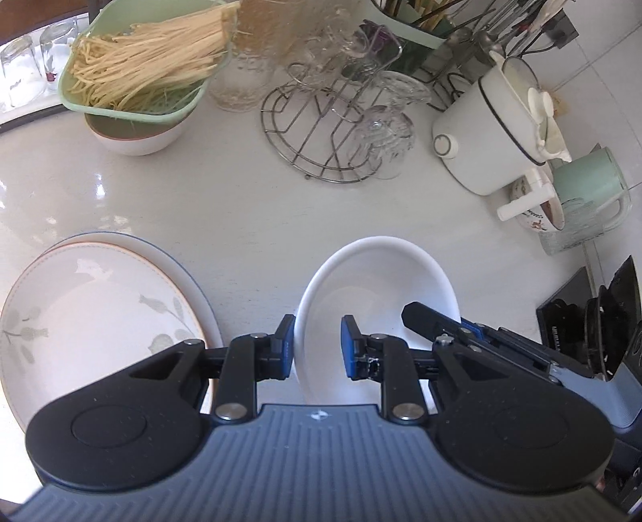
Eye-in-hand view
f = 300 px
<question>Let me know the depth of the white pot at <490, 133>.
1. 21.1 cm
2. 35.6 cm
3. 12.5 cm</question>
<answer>2.</answer>
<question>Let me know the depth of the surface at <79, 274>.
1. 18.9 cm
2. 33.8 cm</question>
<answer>1.</answer>
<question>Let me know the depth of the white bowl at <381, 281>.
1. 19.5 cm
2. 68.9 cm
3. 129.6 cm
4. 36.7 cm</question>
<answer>1.</answer>
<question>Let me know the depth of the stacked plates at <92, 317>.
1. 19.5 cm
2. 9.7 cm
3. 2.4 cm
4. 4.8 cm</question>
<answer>1.</answer>
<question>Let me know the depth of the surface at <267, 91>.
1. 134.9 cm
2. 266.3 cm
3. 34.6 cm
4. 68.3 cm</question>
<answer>3.</answer>
